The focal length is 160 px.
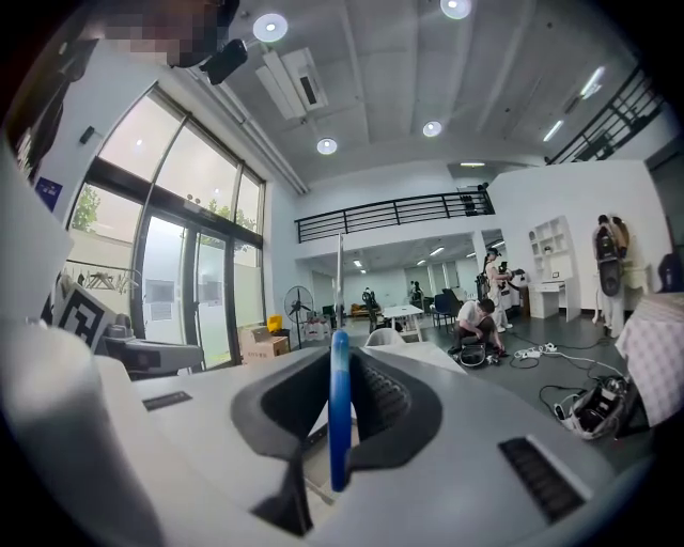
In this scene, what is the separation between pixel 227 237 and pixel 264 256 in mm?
1002

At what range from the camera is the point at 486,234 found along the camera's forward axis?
3681 mm

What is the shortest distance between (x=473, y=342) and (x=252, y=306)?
3.96 m

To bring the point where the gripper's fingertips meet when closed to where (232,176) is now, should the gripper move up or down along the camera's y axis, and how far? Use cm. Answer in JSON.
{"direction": "up", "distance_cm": 208.5}

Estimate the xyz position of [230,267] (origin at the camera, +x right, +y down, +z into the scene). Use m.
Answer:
(-2.029, -0.036, 2.547)

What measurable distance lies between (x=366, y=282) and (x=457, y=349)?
220.95 inches

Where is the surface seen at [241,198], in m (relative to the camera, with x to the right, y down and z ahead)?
(-2.290, -1.605, 3.078)

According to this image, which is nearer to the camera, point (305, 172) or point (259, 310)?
point (259, 310)

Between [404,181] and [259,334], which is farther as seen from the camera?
[404,181]

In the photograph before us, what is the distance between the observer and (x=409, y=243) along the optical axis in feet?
14.44

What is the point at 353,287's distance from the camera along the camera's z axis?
752.4cm

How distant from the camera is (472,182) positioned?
15.317 ft

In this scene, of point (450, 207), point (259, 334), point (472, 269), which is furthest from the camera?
point (472, 269)

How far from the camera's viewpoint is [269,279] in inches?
132.13

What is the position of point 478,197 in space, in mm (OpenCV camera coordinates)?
(4104, -2206, 3783)

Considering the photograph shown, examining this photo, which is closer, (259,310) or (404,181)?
(259,310)

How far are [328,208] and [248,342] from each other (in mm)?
4020

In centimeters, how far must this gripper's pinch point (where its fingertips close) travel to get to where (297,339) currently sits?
387.6

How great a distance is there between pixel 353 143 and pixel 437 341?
5799mm

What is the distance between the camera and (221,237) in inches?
96.11

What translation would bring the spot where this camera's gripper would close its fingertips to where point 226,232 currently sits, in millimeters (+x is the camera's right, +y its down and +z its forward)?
(-2094, -722, 2369)

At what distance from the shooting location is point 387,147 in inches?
169.19

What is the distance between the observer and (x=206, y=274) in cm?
210.2

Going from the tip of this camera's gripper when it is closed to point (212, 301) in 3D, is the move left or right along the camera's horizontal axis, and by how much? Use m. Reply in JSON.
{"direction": "left", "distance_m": 2.085}

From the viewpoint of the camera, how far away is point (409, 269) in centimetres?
687.9

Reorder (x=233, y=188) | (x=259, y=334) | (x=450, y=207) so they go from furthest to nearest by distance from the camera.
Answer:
(x=450, y=207) > (x=233, y=188) > (x=259, y=334)

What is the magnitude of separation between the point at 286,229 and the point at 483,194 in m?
5.84
